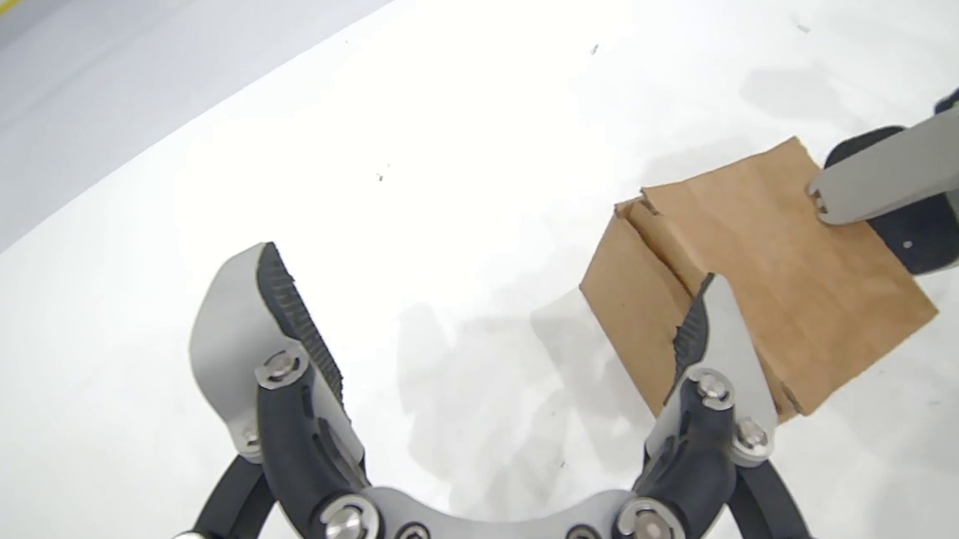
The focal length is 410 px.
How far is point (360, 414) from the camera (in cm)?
19.9
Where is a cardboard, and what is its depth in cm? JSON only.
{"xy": [827, 300], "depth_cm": 12.9}
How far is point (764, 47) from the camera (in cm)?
28.1
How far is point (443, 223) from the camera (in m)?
0.238
